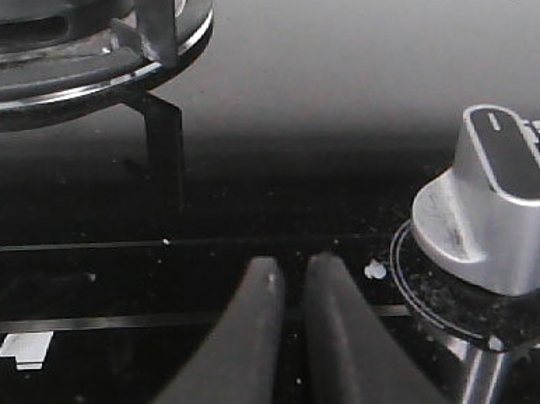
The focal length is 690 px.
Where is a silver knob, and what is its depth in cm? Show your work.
Pixel: (490, 224)
Opposite edges: (464, 279), (538, 152)
Size in pixels = √((538 - 464)² + (279 - 152)²) = 147 px
True size ≈ 3.8 cm
Depth = focal length · true size / size in pixels = 690 · 3.8 / 147 = 17.8 cm
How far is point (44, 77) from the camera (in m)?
0.264
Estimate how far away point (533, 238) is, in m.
0.168
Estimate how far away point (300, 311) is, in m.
0.183
